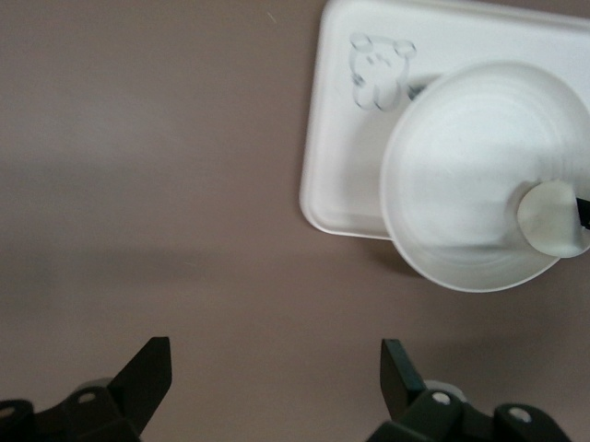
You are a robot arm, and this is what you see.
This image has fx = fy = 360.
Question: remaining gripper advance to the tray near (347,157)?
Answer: 0.182 meters

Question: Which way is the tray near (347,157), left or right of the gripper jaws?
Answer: right

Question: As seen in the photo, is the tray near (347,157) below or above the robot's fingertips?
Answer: above

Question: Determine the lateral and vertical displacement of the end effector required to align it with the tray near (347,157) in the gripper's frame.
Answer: right 0.056 meters and up 0.111 meters

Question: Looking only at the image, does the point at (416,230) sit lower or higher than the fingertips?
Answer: higher

